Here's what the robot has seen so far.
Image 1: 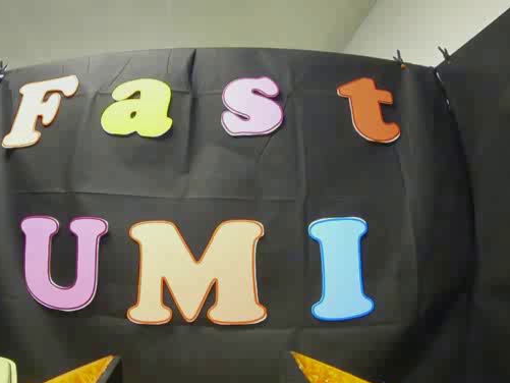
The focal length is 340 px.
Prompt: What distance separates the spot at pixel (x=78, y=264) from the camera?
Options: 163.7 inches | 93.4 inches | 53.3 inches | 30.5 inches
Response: 30.5 inches

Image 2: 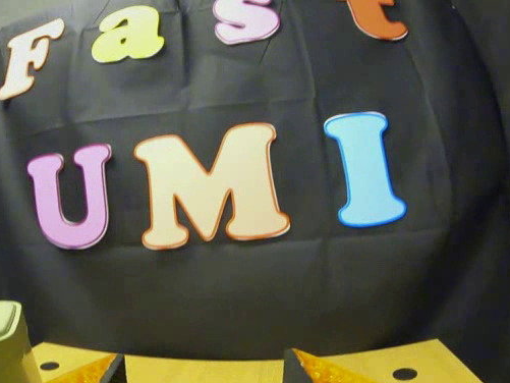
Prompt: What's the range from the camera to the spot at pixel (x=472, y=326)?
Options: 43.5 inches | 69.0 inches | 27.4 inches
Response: 27.4 inches

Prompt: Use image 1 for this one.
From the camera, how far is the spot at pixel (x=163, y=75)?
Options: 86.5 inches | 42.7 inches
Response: 42.7 inches

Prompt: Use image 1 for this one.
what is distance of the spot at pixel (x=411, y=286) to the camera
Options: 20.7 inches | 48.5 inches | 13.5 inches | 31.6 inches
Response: 31.6 inches

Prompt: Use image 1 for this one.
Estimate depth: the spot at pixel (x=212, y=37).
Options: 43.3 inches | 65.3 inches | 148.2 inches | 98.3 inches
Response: 98.3 inches

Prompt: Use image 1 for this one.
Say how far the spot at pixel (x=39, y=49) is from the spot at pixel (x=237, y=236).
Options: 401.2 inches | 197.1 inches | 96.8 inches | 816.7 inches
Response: 96.8 inches

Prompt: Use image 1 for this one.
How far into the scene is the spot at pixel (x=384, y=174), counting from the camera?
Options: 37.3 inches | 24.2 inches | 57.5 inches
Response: 37.3 inches

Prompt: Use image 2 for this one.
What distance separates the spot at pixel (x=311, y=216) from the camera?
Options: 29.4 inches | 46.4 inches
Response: 29.4 inches

